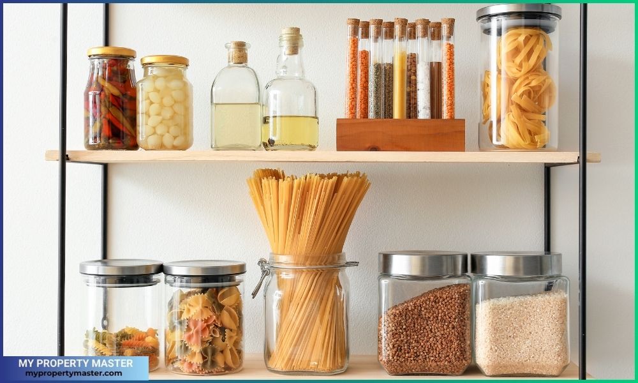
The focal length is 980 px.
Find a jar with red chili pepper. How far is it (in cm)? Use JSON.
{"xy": [110, 100], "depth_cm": 123.5}
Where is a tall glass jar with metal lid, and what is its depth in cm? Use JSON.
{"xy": [519, 76], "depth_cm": 121.8}
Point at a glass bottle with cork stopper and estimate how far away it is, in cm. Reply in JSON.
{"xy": [289, 100], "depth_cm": 124.7}
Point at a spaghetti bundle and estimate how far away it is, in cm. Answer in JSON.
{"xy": [314, 249], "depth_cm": 124.1}
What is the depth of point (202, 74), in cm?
137.7
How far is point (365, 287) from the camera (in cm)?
137.5
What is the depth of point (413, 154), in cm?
120.0
